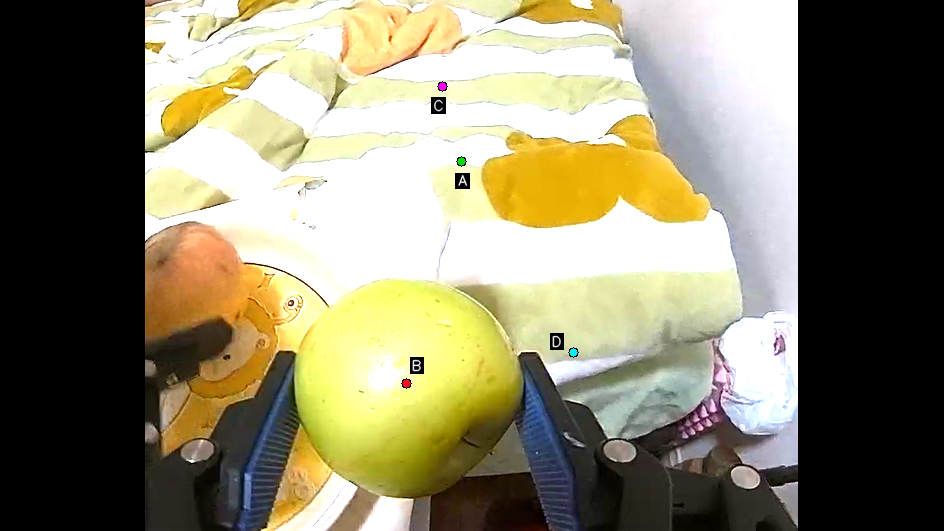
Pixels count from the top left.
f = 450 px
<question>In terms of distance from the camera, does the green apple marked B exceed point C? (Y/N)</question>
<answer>N</answer>
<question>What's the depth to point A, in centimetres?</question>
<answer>47.8 centimeters</answer>
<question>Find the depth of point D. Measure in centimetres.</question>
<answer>38.4 centimeters</answer>
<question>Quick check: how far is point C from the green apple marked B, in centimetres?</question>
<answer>63.4 centimeters</answer>
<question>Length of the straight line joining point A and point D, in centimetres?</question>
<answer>23.1 centimeters</answer>
